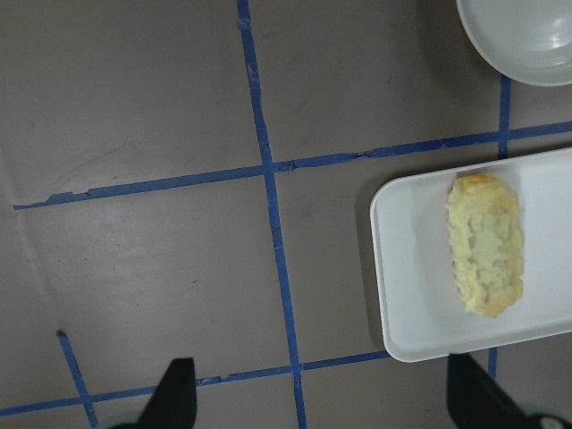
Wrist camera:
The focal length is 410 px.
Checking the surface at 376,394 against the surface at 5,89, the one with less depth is the surface at 5,89.
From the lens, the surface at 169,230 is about 42 cm away.
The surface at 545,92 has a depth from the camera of 40 cm.
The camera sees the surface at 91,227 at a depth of 41 cm.
